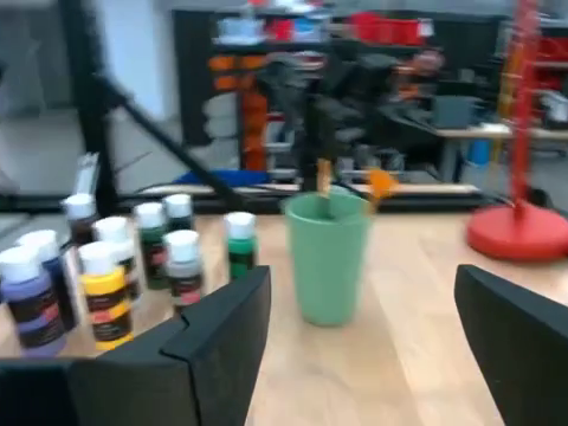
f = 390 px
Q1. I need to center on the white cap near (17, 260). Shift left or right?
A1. left

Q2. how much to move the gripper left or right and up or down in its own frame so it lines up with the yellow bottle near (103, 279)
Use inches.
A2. 8.0 left, 4.5 down

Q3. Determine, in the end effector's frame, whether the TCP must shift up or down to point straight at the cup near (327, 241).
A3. down

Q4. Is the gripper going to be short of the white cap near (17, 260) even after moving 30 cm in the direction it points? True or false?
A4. false

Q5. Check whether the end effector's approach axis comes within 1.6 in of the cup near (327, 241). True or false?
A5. false

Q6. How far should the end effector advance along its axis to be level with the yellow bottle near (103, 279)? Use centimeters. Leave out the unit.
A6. 19.6

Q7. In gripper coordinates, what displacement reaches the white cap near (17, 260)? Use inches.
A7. 10.4 left, 3.5 down, 7.3 forward

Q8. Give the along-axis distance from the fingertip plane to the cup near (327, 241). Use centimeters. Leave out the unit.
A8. 22.1

